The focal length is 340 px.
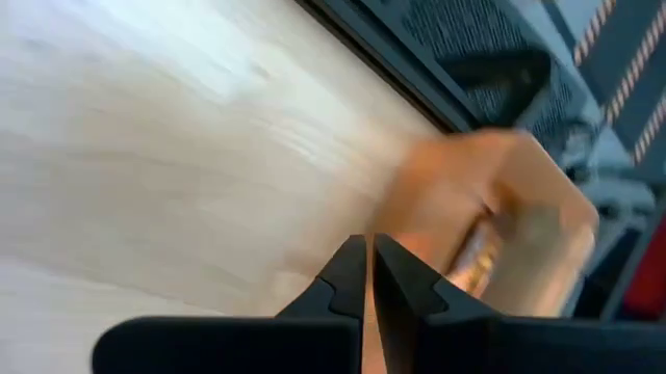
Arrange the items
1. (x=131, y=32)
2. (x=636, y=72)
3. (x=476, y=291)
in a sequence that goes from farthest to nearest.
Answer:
1. (x=636, y=72)
2. (x=476, y=291)
3. (x=131, y=32)

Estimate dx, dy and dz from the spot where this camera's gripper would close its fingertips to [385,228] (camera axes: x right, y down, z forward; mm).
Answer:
(20, 5, 95)

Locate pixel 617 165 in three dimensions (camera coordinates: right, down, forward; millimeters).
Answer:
(1445, -121, 1707)

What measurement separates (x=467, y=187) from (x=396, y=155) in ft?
0.194

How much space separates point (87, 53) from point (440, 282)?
15.2 cm

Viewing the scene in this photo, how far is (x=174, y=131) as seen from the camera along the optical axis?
152 millimetres

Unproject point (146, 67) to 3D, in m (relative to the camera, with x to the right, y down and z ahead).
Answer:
(-0.080, -0.052, 0.141)

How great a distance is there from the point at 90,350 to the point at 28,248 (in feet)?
0.184

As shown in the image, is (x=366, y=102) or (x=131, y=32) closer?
(x=131, y=32)

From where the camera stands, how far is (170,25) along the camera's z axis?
142 millimetres

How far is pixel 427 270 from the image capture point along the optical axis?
0.078 meters

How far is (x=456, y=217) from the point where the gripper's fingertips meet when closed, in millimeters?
73

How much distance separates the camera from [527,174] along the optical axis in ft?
0.686

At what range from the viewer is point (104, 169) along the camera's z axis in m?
0.143

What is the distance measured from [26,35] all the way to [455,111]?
0.670 ft

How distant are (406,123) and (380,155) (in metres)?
0.027

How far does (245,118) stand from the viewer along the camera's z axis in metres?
0.166

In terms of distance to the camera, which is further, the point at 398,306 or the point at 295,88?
the point at 295,88

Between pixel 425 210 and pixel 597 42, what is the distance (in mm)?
2150

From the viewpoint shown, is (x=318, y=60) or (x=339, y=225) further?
(x=339, y=225)

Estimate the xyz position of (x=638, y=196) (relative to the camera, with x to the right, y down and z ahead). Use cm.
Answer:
(192.5, 4.8, 211.8)

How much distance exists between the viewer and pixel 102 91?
0.446ft

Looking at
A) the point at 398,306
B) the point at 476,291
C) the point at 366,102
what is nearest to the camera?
the point at 398,306

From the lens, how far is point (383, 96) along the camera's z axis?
20.0 cm

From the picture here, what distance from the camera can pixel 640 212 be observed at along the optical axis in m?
2.081

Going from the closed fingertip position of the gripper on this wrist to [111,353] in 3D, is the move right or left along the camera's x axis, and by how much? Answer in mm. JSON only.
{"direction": "left", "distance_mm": 35}

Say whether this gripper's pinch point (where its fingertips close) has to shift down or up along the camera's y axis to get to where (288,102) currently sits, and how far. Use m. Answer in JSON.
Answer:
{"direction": "up", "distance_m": 0.063}
